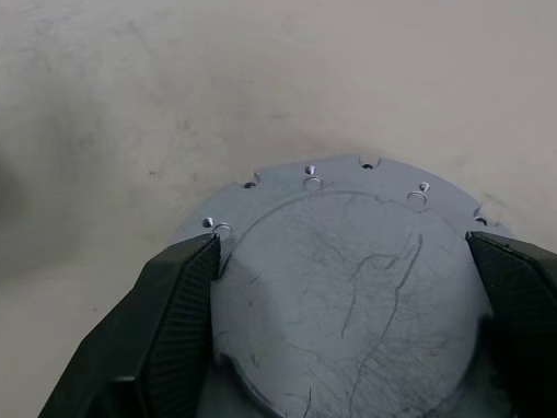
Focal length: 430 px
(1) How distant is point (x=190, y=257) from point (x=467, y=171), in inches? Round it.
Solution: 4
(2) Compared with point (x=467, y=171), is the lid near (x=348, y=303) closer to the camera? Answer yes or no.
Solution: yes
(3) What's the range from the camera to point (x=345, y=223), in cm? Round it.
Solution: 10
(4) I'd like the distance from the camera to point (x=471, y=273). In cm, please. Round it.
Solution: 9
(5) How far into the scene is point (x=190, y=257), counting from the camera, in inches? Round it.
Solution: 3
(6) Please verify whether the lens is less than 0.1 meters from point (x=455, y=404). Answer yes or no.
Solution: yes
